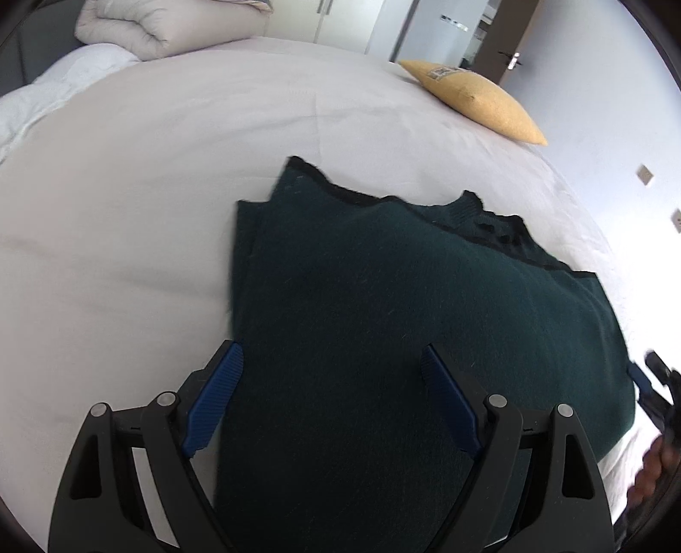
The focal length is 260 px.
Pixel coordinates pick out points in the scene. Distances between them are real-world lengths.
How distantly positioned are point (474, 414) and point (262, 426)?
0.087m

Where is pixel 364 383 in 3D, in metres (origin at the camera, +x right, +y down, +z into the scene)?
(0.012, 0.050, 0.118)

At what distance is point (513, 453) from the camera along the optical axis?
4.6cm

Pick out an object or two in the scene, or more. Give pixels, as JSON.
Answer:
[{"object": "white bed sheet", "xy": [145, 191]}, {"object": "folded beige duvet", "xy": [168, 25]}, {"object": "yellow pillow", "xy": [481, 98]}, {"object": "dark green knitted sweater", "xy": [404, 323]}]

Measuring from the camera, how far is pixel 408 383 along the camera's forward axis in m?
0.121

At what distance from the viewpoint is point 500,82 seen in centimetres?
168.3

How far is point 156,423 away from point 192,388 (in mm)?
19

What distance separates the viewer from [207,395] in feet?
0.239

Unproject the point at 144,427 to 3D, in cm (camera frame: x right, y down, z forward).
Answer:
(-5.4, 4.3, 5.0)

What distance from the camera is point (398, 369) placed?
4.87 inches

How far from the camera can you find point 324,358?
122 mm

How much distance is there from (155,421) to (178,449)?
0.013m

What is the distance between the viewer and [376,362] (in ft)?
0.405

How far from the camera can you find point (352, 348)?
0.412 feet
